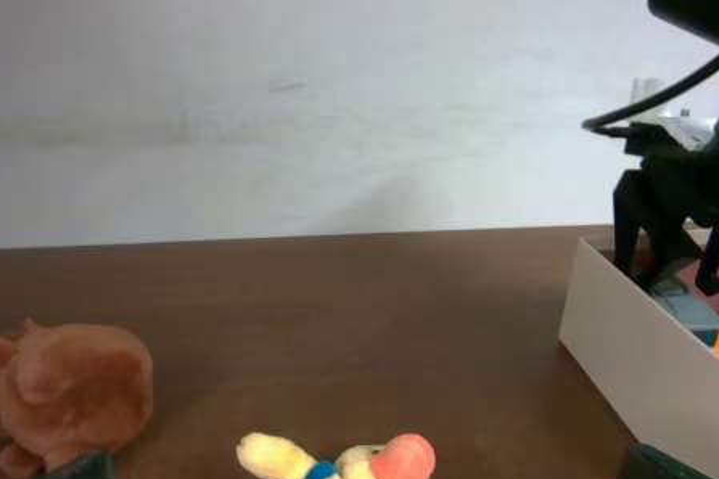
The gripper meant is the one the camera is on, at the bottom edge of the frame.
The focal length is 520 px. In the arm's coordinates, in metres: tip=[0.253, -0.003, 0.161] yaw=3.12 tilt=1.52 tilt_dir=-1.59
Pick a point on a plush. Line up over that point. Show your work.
Plush: at (55, 380)
Spot straight below the gripper: below the image
Gap right in the image ≈ -0.175 m
Gap up in the image ≈ 0.158 m
Image right, in the arm's axes = (cos(yaw), sin(yaw)) = (cos(3.12), sin(3.12)) = (-1.000, 0.022)
Image up, in the arm's axes = (-sin(yaw), cos(yaw)) = (-0.022, -1.000)
Move = gap right * image right + gap up * image up = -0.175 * (-1.000, 0.022) + 0.158 * (-0.022, -1.000) = (0.172, -0.162) m
Goal = tip + move = (0.253, -0.003) + (0.172, -0.162) = (0.425, -0.165) m
Length of the move = sqrt(0.172^2 + (-0.162)^2) = 0.236 m
Lined up to begin with (within 0.02 m)? 0.236 >= 0.02, so no
